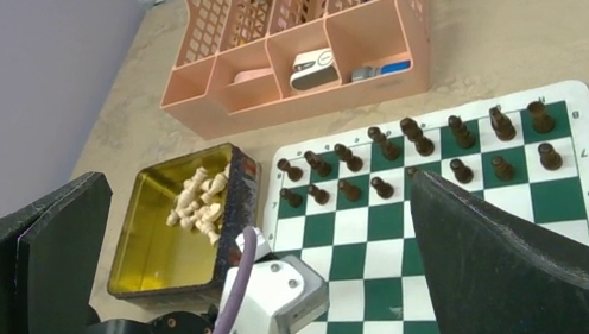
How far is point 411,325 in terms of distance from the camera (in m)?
0.45

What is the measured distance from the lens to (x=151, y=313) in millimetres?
626

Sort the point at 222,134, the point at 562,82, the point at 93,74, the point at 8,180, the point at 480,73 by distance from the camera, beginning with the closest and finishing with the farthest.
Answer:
the point at 562,82 → the point at 480,73 → the point at 222,134 → the point at 8,180 → the point at 93,74

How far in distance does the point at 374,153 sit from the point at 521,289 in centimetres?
45.9

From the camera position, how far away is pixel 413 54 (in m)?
0.52

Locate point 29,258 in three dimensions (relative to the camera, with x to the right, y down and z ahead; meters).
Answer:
(-0.051, 0.018, 0.098)

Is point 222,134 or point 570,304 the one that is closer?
point 570,304

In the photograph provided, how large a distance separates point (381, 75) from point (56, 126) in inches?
25.25

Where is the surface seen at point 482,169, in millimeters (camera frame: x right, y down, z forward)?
(167, 1, 471)

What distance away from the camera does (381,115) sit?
56.4 centimetres

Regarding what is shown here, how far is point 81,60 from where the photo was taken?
951mm

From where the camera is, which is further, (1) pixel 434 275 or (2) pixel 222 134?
(2) pixel 222 134

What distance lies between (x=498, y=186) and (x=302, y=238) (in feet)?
0.65

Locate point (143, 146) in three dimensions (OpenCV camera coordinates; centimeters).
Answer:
(-24.0, -3.3, 80.3)

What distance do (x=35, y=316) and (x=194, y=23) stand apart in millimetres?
679

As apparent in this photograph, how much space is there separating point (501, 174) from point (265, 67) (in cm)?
31.4

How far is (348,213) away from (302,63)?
18.6cm

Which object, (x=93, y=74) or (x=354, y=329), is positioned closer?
(x=354, y=329)

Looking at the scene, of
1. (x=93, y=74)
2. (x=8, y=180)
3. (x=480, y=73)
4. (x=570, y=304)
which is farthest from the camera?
(x=93, y=74)

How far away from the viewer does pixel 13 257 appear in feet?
0.30

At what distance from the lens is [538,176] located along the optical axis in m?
0.44

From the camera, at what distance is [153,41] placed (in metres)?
0.95

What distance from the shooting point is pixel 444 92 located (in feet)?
1.75
